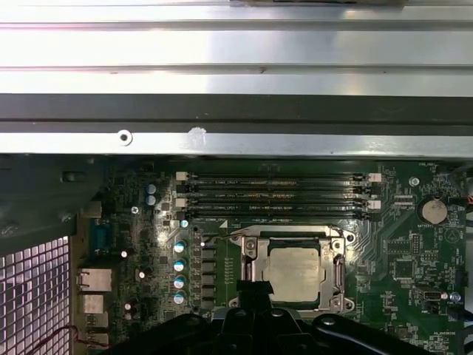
What depth does the camera see the cpu seen at (293, 274) at? Give it in centimetres. Leave out the unit.
23.5
More than 10 centimeters wide: is that true of the cpu seen at (293, 274)? Reply YES or NO.
NO
